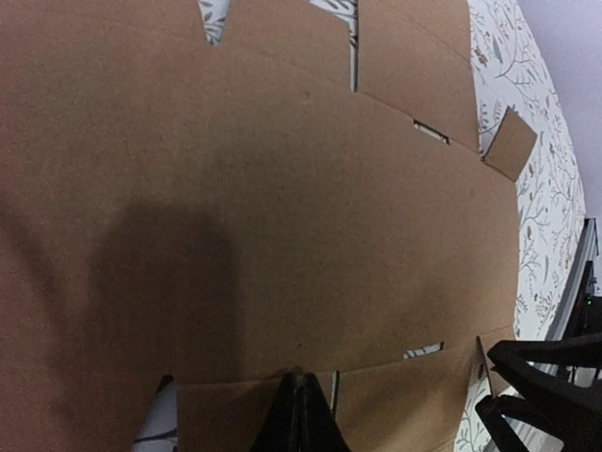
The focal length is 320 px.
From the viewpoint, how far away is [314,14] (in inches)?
4.64

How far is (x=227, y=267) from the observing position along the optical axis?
94 millimetres

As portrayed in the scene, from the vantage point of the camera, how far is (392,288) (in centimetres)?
12.7

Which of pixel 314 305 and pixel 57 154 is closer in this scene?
pixel 57 154

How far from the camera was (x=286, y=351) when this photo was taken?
0.101 meters

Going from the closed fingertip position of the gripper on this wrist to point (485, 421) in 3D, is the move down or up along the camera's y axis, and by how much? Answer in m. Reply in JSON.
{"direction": "down", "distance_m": 0.054}

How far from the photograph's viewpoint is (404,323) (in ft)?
0.425

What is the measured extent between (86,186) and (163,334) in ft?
0.154

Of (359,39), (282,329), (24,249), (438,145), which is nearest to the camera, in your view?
(24,249)

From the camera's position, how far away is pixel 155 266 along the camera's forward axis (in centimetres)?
8.3

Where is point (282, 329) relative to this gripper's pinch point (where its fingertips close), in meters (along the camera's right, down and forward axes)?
(-0.006, -0.017, 0.009)

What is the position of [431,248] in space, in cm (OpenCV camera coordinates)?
(6.3, 1.3, 14.3)

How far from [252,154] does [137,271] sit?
51mm

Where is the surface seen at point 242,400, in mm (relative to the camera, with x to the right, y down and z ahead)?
(-18, 58, 92)

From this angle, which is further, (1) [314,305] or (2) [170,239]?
(1) [314,305]

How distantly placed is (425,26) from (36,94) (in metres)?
0.197

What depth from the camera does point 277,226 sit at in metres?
0.105

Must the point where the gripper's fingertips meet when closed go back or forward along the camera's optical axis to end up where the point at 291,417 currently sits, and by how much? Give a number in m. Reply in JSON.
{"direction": "back", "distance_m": 0.025}

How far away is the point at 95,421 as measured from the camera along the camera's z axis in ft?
0.225

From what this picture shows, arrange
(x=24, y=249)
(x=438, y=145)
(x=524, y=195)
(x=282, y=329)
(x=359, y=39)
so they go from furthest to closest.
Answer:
(x=524, y=195) > (x=438, y=145) > (x=359, y=39) > (x=282, y=329) > (x=24, y=249)

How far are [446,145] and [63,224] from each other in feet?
0.563

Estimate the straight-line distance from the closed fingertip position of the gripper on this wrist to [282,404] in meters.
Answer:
0.021

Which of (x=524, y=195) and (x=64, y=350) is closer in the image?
(x=64, y=350)

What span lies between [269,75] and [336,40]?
1.57 inches

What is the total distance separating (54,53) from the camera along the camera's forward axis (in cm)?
6.8

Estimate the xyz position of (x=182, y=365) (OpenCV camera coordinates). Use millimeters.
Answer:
(-34, 42, 84)
